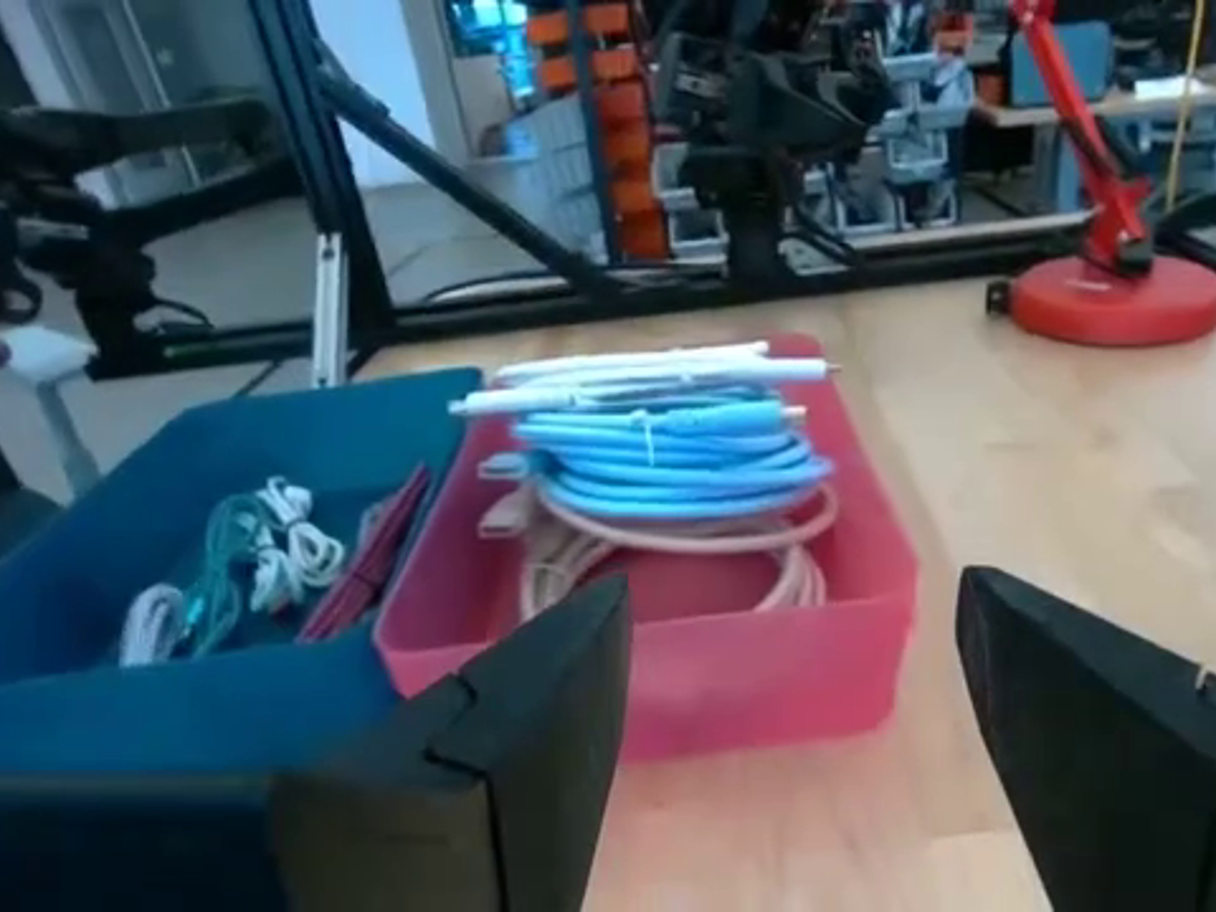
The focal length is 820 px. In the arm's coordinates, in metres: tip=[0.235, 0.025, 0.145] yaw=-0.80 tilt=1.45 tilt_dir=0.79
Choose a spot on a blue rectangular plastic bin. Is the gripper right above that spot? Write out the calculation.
Blue rectangular plastic bin: at (19, 700)
Spot straight below the gripper: below the image
Offset right in the image ≈ -0.259 m
Offset up in the image ≈ 0.115 m
Image right, in the arm's axes = (cos(yaw), sin(yaw)) = (cos(-0.80), sin(-0.80)) = (0.697, -0.717)
Image up, in the arm's axes = (-sin(yaw), cos(yaw)) = (0.717, 0.697)
Move = offset right × image right + offset up × image up = -0.259 × (0.697, -0.717) + 0.115 × (0.717, 0.697) = (-0.098, 0.266) m
Goal = tip + move = (0.235, 0.025) + (-0.098, 0.266) = (0.137, 0.291) m
Distance to move = √((-0.098)² + 0.266²) = 0.283 m
Lined up (within 0.02 m)? 0.283 ≥ 0.02, so no
